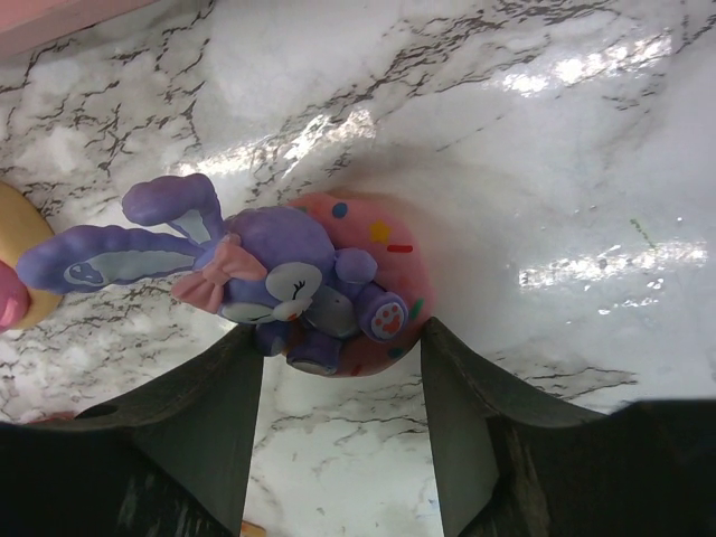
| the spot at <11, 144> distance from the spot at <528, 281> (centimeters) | 20.0 |
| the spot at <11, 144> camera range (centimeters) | 16.9 |
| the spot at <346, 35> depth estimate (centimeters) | 13.2 |
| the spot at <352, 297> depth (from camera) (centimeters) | 12.6 |
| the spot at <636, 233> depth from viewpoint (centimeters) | 13.1 |
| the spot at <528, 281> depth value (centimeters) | 14.2 |
